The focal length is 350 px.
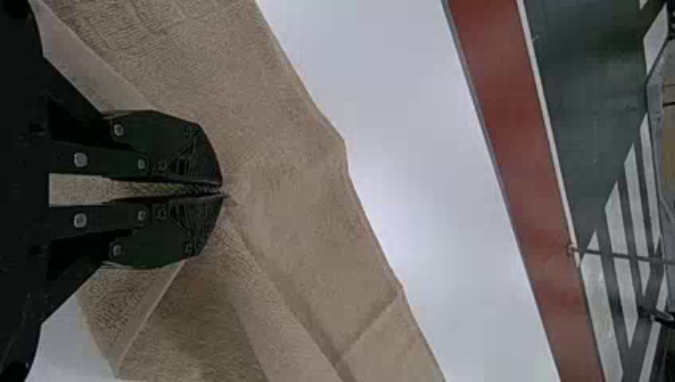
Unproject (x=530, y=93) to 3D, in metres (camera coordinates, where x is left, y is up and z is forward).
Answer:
(-1.465, 0.732, 2.596)

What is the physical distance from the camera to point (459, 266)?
0.491 metres

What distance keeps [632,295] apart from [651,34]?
152.03 inches

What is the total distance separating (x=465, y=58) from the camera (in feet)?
6.658

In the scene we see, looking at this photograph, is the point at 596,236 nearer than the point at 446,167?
No

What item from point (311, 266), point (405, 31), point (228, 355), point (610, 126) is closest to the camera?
point (228, 355)

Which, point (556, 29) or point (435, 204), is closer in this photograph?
point (435, 204)

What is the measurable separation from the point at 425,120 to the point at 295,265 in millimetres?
249

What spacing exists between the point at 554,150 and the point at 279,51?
125.77 inches

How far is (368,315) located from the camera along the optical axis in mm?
371

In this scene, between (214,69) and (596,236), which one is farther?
(596,236)

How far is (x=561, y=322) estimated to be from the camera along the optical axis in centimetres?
294.7

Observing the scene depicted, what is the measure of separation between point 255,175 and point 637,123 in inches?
239.03

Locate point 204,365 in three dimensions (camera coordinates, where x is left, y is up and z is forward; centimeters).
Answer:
(10.2, -13.5, 26.3)

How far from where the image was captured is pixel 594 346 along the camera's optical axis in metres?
3.490

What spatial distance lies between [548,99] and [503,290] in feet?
9.233

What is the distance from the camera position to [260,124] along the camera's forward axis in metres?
0.295

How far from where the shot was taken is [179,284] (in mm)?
249

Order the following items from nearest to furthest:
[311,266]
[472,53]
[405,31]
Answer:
1. [311,266]
2. [405,31]
3. [472,53]

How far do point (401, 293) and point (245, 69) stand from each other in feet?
0.970

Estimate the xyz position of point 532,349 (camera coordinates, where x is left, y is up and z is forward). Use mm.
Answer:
(-366, -301, 642)

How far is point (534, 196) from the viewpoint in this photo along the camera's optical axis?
2.624 m

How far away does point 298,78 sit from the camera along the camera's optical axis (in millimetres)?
320
